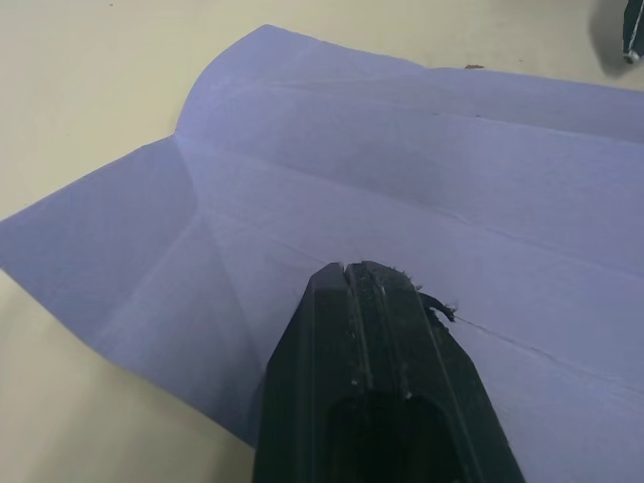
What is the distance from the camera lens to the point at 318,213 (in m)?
0.114

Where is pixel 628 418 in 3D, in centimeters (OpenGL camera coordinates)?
(6.1, -3.5, -7.8)

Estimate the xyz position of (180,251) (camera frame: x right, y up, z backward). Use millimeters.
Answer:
(-39, -3, -108)

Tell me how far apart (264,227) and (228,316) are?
2.8 cm

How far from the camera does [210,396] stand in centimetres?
8.3

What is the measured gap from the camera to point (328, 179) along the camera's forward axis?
119 mm

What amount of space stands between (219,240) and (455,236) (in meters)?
0.064

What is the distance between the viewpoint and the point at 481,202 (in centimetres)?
10.4

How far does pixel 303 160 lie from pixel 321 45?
0.053m

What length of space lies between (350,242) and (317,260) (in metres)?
0.010

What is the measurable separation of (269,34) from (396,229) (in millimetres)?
88

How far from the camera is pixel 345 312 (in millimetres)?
66

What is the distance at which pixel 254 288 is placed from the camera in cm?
10.4

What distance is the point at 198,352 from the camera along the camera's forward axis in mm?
90

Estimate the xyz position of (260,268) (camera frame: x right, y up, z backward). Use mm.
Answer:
(-17, -7, -108)

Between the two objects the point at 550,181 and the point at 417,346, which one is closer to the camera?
the point at 417,346

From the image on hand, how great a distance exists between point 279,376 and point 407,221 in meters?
0.061

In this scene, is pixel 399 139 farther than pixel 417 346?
Yes

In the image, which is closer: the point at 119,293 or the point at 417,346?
the point at 417,346

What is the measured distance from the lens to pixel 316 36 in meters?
0.152

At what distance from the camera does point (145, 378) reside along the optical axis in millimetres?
85
